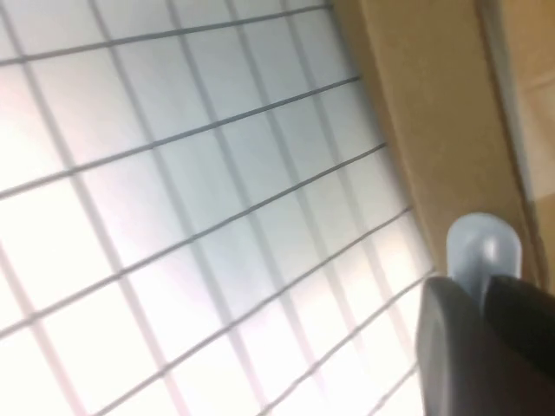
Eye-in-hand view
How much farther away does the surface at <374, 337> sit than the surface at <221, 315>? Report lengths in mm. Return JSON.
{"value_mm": 69}

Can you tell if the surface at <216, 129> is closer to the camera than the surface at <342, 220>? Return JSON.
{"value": true}

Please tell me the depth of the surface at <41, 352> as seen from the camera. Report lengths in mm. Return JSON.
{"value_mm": 214}

